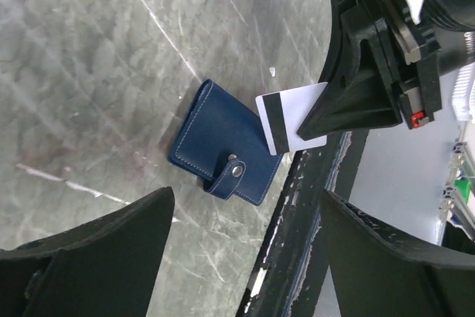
Input: Hey, can you tell whether the gripper is left or right of the navy card holder @ 219,151 in this picture?
Output: right
Input: Which way — left or right — should the gripper slide to avoid the thin white credit card?
Output: left
Input: Would a 20 centimetres advance of the gripper leave its fingertips short of the spot where they're even with the navy card holder @ 219,151? (Y/N)
Output: N
